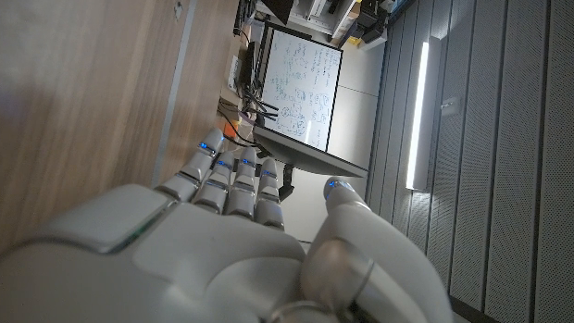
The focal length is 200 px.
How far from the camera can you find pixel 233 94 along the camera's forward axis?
653 mm

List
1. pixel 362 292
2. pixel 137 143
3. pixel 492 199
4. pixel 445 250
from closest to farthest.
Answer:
pixel 362 292
pixel 137 143
pixel 492 199
pixel 445 250

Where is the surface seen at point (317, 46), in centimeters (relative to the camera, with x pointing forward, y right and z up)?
(216.3, 30.8, 109.8)

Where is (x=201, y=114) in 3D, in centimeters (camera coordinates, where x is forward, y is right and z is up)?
(37.5, -15.9, 8.0)

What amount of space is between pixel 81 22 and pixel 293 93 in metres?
2.07

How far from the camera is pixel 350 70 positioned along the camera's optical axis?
250.1 centimetres

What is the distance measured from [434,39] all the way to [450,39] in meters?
0.11

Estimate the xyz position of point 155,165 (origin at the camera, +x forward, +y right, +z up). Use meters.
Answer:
(0.228, -0.149, -0.004)

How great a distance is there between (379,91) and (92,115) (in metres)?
2.82

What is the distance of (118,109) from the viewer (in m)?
0.15

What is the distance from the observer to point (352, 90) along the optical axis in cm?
249.1

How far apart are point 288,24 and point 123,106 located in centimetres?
257.2

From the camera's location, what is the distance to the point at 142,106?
181mm

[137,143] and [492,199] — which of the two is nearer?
[137,143]

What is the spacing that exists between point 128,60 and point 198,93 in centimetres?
19.0

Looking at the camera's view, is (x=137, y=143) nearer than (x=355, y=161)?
Yes

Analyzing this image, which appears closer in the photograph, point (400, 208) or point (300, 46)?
point (400, 208)

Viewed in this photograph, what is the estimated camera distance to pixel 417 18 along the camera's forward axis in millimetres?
2152

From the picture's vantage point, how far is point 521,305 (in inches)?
41.20

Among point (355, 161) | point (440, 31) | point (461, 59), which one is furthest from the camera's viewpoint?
point (355, 161)

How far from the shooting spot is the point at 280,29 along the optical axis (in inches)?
83.27

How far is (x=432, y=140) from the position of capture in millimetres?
1720

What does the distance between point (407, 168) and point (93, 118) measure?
6.461 feet
